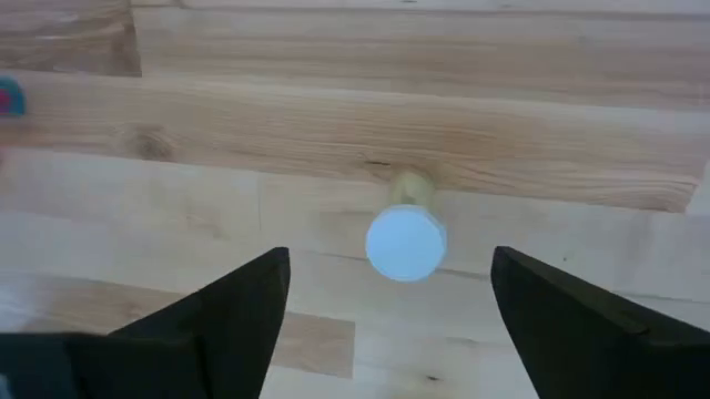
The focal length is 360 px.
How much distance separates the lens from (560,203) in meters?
0.163

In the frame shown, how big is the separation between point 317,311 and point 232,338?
14.9cm

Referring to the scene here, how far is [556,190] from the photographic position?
0.529 feet

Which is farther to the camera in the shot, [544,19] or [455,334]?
[455,334]

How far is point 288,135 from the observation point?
0.177 metres

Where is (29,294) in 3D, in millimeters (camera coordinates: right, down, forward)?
(-237, 68, 257)

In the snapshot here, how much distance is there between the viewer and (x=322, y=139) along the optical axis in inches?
6.86

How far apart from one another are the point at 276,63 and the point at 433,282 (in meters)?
0.134

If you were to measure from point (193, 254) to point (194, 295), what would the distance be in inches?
6.15

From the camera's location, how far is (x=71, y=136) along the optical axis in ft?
0.662

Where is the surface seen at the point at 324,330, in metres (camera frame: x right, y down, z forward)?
(-0.020, 0.079, 0.217)

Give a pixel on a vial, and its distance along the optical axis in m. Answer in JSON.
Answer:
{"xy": [407, 237], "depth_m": 0.113}

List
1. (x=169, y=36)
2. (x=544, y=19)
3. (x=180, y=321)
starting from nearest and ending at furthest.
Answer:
(x=180, y=321), (x=544, y=19), (x=169, y=36)

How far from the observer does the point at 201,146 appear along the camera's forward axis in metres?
0.188

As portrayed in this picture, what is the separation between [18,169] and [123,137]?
0.274ft

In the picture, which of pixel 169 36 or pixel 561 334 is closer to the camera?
pixel 561 334

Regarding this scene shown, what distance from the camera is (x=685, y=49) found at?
0.134 metres

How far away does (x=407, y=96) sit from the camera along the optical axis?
16.0 centimetres
